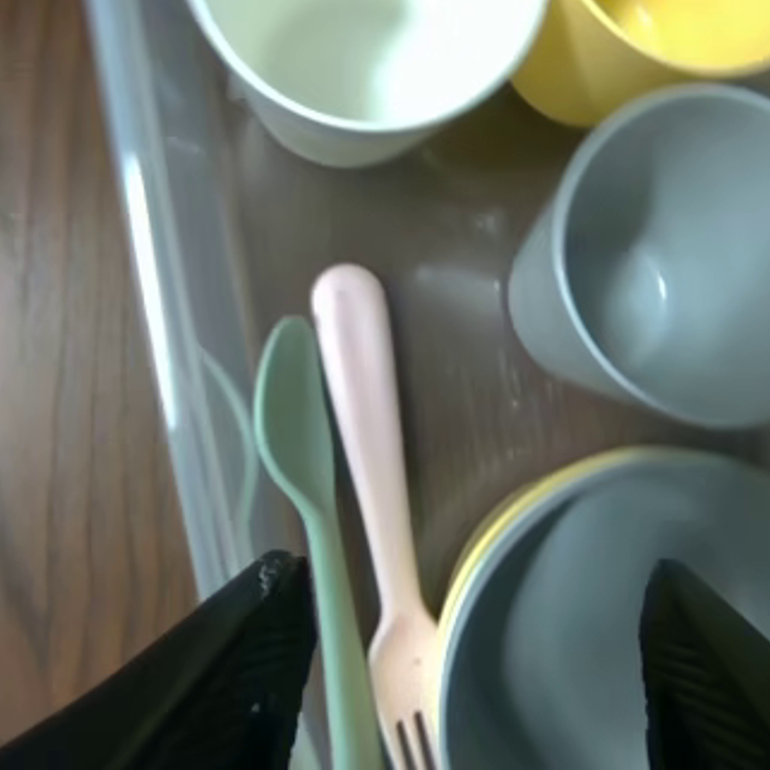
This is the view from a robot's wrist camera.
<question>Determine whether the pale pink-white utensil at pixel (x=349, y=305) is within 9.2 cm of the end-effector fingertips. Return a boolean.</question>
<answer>False</answer>
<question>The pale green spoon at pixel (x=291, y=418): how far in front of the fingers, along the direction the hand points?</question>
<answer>0.128 m</answer>
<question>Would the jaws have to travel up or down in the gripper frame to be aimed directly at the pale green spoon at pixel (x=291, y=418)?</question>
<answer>Down</answer>
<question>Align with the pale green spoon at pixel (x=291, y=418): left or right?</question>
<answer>Left</answer>
